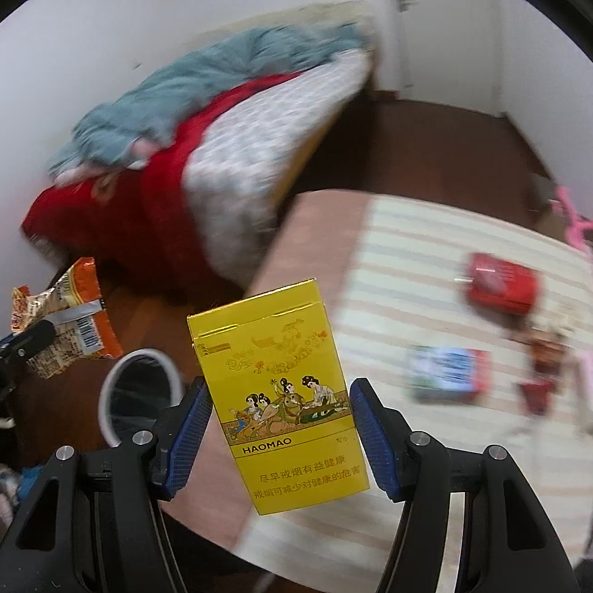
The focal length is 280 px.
**Question:** i wonder if the yellow cigarette box at (266, 351) is wider than 100 millimetres
Answer yes or no.
**Answer:** No.

**Question:** Could you estimate how far the yellow cigarette box at (266, 351) is from the camera? Answer in mm. Roughly is fine.
**Answer:** 105 millimetres.

